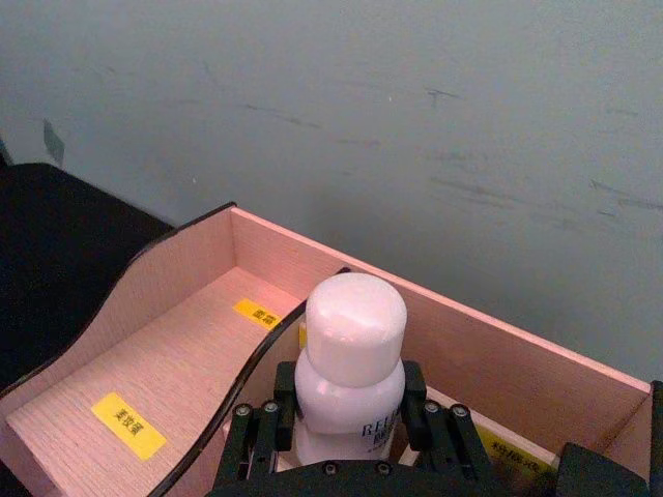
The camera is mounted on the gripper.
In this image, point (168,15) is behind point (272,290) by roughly 6cm.
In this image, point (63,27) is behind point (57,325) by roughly 9cm.
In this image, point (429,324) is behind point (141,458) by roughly 4cm.
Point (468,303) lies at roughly 33cm from the camera.
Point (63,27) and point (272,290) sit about 43cm from each other.
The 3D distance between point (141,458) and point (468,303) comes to 25cm.
